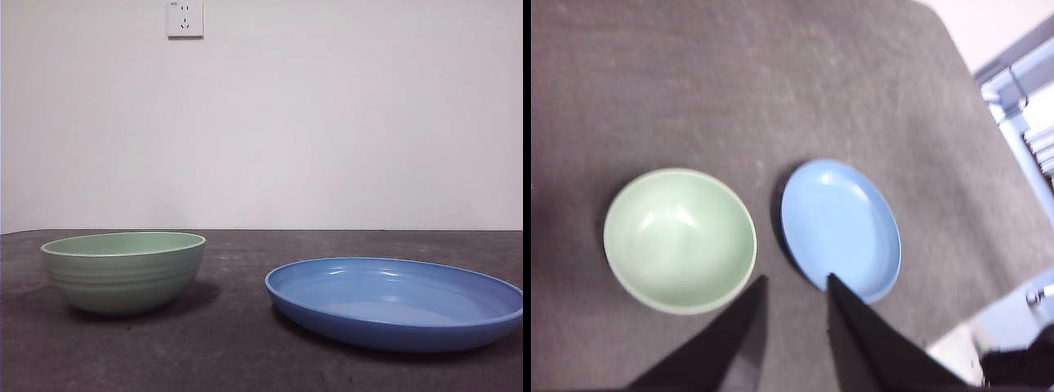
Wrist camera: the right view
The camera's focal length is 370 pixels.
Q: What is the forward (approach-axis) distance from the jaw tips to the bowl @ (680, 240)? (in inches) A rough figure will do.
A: 9
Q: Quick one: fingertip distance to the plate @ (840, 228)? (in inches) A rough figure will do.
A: 16
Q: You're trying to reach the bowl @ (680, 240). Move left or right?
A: left
